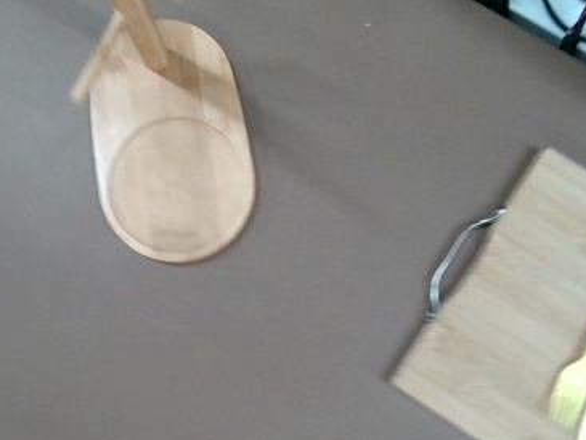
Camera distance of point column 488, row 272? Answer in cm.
53.7 centimeters.

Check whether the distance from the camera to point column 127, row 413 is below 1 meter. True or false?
True.

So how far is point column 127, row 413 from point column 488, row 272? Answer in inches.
13.1 inches.

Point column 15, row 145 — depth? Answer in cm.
55.2 centimeters.

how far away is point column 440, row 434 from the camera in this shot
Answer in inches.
21.1 inches.

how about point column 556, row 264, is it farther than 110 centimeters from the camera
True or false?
False.

